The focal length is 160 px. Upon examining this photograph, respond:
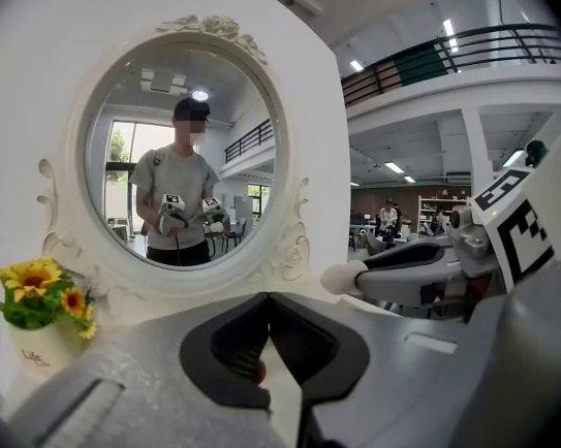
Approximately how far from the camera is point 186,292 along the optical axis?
0.262 m

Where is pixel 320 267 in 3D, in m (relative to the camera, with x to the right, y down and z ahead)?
(0.149, 0.161, 0.559)

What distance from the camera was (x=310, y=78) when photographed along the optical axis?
0.456m

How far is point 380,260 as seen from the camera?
0.170 m

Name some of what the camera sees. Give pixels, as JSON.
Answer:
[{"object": "flower pot", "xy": [35, 350]}]

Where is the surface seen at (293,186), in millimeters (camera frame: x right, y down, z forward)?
(37, -101, 411)

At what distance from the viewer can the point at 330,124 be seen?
1.820ft

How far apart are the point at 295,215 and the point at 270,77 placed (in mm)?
394

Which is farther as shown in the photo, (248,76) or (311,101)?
(311,101)

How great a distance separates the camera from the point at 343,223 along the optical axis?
26.36 inches

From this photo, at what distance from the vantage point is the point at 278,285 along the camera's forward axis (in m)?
0.427

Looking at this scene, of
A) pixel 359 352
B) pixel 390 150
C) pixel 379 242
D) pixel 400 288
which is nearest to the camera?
pixel 359 352

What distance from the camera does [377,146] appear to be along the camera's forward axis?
3.122 metres

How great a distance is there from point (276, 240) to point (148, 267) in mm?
288

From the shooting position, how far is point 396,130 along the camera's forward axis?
2.156 m

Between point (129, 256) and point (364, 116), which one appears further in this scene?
point (364, 116)

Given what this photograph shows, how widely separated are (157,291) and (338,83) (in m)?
1.109

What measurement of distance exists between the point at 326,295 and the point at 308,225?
211 mm
